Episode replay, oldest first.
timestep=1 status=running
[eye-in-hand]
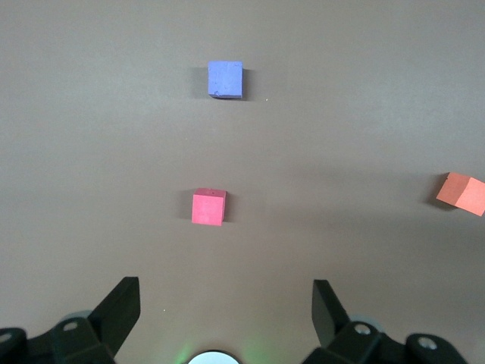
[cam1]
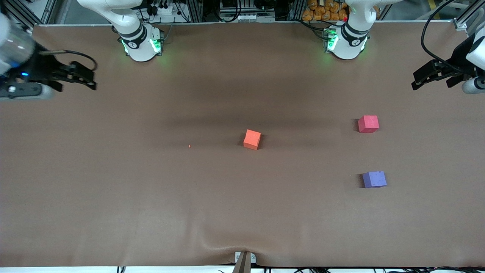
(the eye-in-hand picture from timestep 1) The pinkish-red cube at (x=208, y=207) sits 0.581 m from the camera.
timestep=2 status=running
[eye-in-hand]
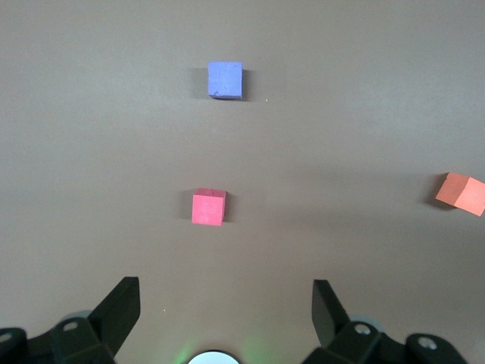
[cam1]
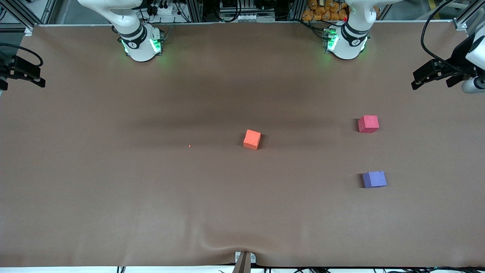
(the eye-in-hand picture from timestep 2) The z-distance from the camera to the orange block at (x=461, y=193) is 0.568 m.
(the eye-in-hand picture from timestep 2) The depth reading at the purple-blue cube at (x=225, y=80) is 0.534 m.
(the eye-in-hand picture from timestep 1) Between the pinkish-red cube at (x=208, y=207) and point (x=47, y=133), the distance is 0.377 m.
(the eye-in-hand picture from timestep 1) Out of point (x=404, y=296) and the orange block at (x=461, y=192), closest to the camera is the orange block at (x=461, y=192).
